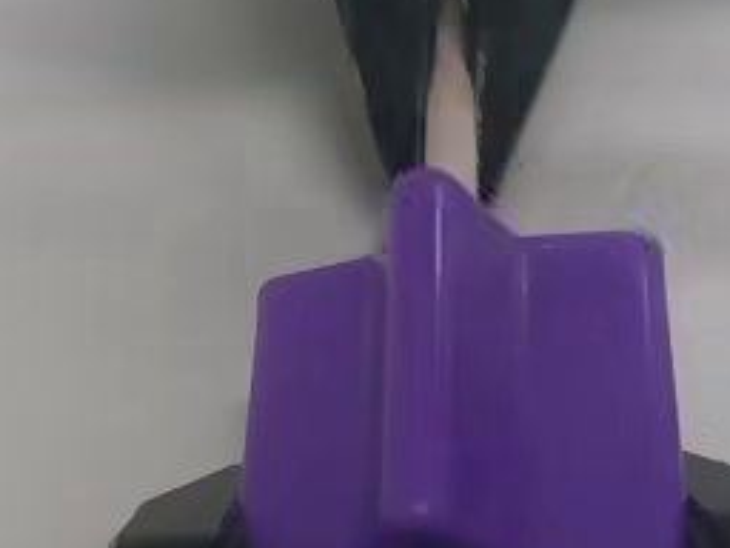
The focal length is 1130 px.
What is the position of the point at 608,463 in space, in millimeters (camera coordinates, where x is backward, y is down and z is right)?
(-76, 13, 16)

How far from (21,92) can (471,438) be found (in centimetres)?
7.9

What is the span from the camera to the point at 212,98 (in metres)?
0.13

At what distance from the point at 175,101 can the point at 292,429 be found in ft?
0.19

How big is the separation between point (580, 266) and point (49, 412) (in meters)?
0.05

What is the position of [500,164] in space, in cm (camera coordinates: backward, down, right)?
(-11.0, -1.0, 1.3)

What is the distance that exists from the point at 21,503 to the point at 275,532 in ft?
0.11

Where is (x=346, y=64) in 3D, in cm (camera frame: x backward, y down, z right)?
(-12.8, -2.3, -0.2)

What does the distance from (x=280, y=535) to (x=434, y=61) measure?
0.05 meters

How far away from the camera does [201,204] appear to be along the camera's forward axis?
4.62 inches

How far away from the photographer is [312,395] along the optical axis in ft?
0.27

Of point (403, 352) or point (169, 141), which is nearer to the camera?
point (403, 352)

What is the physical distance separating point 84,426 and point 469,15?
5.4 cm

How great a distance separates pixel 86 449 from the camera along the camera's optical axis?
0.335 ft

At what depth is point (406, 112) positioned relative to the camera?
10.9cm

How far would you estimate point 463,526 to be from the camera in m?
0.07

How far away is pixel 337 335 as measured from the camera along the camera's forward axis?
8.4 centimetres

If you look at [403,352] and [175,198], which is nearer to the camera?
[403,352]

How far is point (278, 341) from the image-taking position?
0.09 metres

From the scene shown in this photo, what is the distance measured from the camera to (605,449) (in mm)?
76
